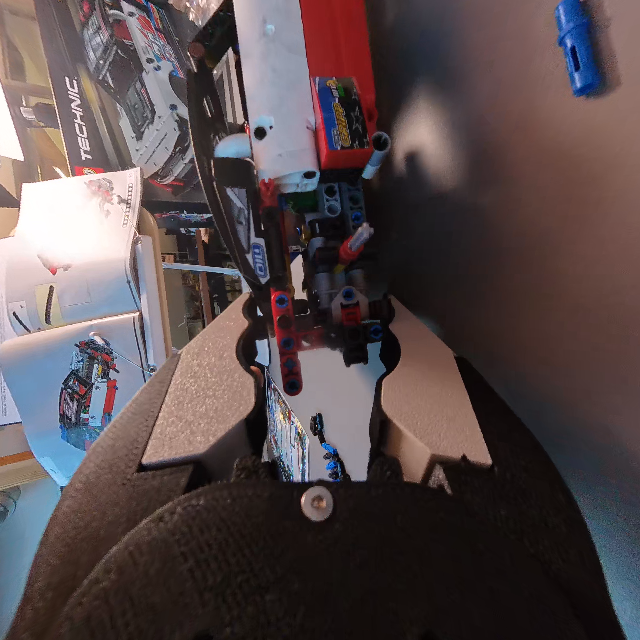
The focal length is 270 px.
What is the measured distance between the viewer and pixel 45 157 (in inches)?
20.31

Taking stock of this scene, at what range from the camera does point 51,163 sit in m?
0.52

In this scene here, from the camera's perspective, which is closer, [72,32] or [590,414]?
[590,414]

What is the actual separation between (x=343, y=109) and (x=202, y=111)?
2.35 inches

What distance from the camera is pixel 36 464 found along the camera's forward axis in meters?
1.93

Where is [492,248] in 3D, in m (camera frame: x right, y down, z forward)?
(0.063, -0.026, 0.098)

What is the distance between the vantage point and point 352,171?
10.6 cm

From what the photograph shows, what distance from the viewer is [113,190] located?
1.399 feet

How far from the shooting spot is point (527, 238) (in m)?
0.09

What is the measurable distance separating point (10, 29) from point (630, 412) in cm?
87.1

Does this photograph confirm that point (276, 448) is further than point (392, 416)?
Yes

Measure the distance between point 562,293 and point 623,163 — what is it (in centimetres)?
3.4

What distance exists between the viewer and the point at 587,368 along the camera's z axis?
78 millimetres

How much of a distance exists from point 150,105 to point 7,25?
0.26 metres

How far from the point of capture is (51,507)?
2.88 m

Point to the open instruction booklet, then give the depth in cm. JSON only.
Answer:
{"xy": [76, 277], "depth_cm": 38.4}

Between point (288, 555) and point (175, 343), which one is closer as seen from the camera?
point (288, 555)

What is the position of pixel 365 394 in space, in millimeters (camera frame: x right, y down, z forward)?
(32, 52, 188)
